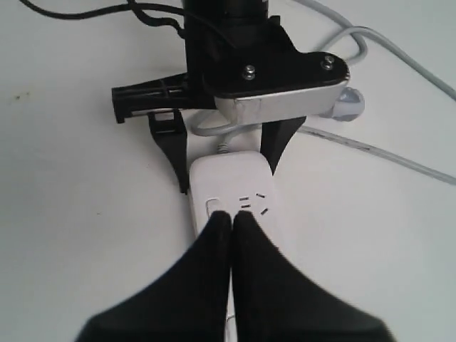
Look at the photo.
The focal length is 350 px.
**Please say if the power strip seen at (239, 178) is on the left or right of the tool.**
It's right for the power strip seen at (239, 178).

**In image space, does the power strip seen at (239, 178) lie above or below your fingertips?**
The power strip seen at (239, 178) appears above the fingertips in the picture.

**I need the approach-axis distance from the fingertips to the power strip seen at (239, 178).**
About 0.175 m.

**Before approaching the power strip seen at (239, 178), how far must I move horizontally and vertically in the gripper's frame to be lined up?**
It's 0.010 m to the right and 0.050 m down.

